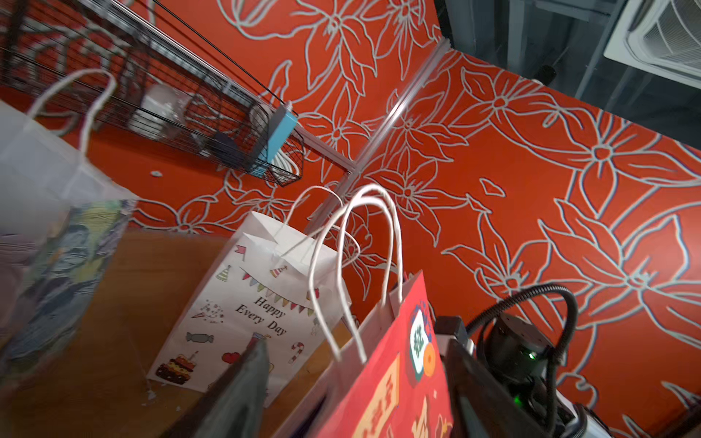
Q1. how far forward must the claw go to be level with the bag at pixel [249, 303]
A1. about 22.5cm

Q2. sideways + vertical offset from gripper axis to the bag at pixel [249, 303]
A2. left by 16.8cm, down by 21.1cm

